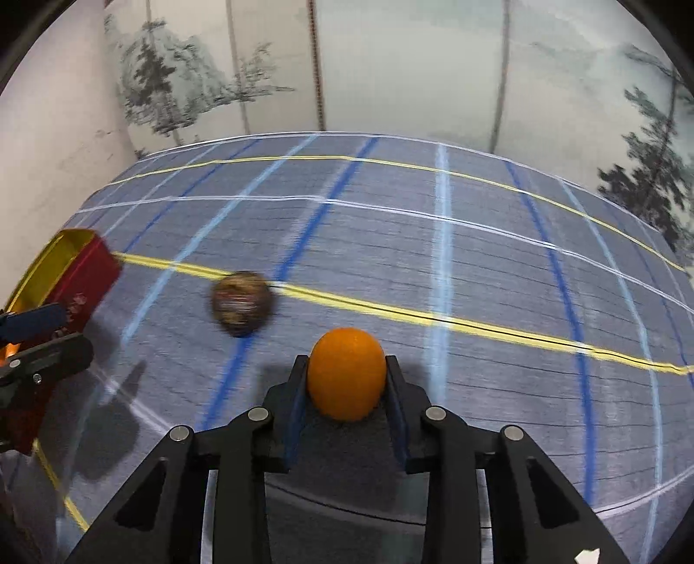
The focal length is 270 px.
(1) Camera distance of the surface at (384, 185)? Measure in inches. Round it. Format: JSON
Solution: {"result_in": 10}
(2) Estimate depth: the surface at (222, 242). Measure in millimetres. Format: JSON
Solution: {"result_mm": 206}
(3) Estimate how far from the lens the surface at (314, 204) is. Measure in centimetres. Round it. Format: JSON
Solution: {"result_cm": 23}
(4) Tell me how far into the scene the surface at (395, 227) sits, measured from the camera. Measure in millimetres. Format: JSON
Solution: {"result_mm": 205}
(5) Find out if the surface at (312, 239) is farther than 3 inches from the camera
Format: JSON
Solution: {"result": true}
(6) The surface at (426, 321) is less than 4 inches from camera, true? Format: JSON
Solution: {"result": false}
